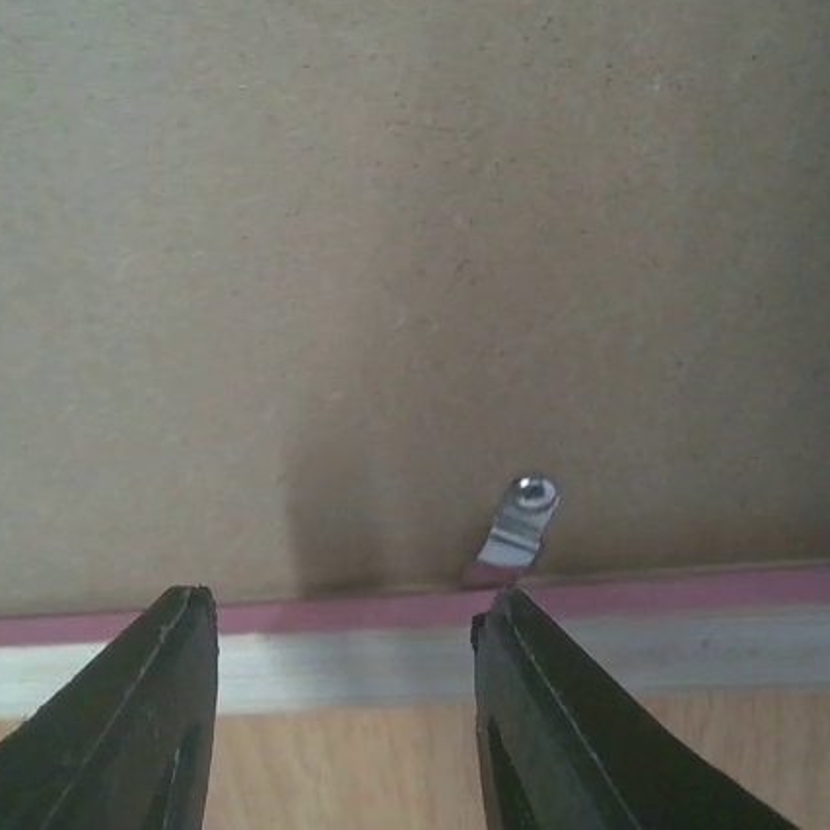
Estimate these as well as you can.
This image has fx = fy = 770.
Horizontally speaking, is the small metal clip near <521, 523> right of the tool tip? Yes
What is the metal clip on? The brown board
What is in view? A brown board with a metal clip, a pink and pale edge strip, a wood-grain surface and two dark gripper fingers.
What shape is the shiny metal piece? A short, bent strip with a rounded end
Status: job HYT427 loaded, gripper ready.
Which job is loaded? The loaded job is HYT427.
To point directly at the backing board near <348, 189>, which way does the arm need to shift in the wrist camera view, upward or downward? Up
